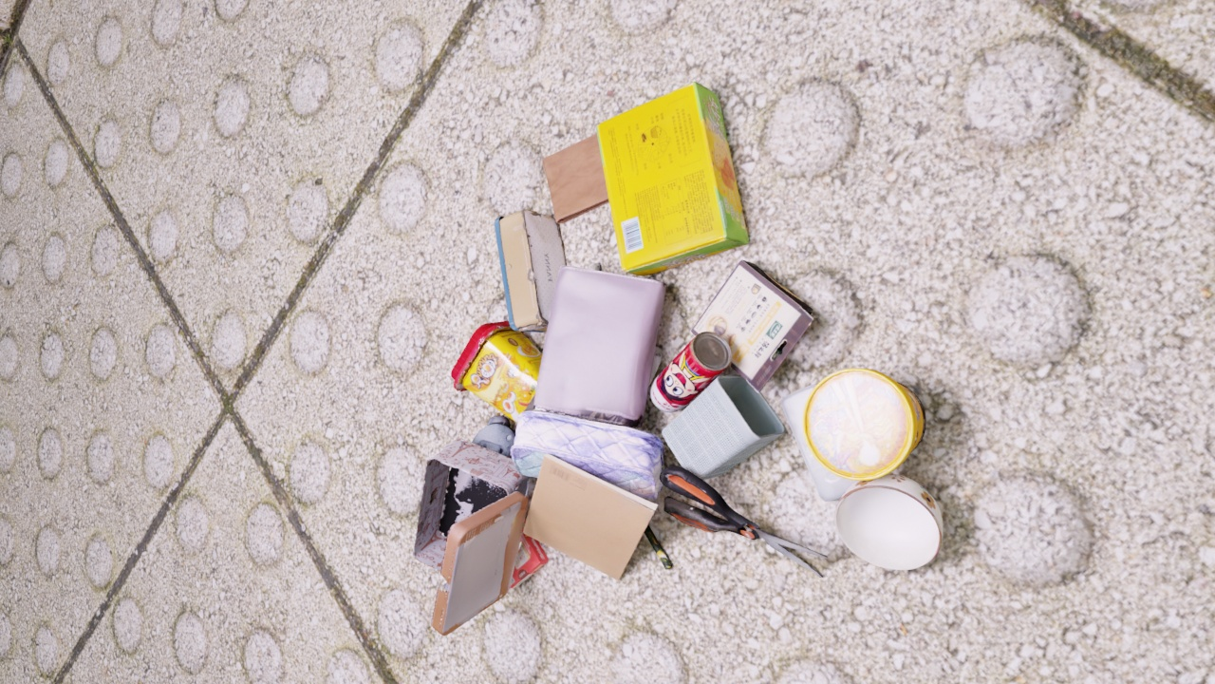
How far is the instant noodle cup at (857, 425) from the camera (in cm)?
95.9
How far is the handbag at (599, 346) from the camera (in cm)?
115.6
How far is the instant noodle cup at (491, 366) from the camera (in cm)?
125.1
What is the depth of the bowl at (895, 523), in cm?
96.1
